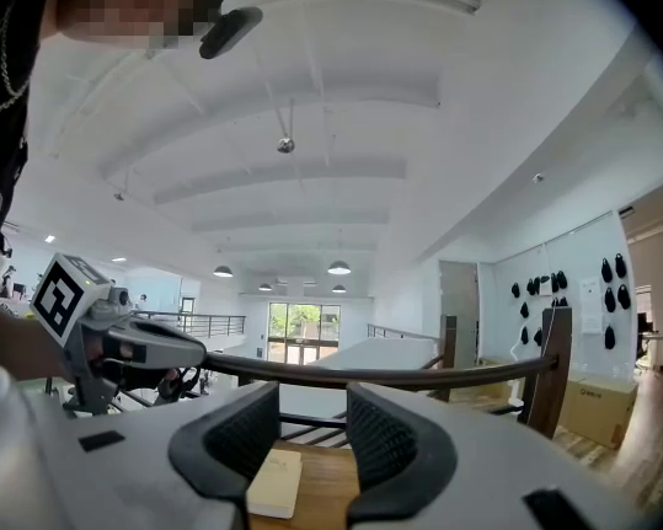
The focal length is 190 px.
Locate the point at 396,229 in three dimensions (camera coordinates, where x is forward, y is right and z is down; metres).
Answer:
(3.701, 1.316, -0.730)

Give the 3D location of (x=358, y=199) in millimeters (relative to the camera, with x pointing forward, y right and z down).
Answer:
(3823, 570, -1359)

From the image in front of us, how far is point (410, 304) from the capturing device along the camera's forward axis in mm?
3472

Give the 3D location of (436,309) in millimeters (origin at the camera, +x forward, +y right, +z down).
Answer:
(2951, 1809, 722)

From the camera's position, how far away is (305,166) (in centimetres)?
299.3

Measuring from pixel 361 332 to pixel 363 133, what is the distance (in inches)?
208.16

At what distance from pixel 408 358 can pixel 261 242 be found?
4.726 m

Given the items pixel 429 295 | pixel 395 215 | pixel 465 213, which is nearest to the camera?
pixel 465 213

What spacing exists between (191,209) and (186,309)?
10.242 feet

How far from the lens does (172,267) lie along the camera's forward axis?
404.7 centimetres

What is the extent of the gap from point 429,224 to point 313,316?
4471mm

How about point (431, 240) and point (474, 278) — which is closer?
point (431, 240)

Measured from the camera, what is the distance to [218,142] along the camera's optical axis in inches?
90.27

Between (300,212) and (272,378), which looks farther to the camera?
(300,212)

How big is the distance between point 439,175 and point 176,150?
12.446 feet

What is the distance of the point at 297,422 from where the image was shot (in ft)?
1.913

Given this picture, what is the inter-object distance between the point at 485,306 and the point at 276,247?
5.048m

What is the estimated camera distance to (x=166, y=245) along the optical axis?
12.801 ft

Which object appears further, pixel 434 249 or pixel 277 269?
pixel 277 269

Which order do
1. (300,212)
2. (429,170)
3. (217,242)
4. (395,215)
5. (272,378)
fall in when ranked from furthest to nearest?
1. (217,242)
2. (300,212)
3. (395,215)
4. (429,170)
5. (272,378)

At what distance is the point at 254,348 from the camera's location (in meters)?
5.386

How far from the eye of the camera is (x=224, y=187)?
10.183 ft

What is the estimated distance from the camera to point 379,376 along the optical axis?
0.609 metres
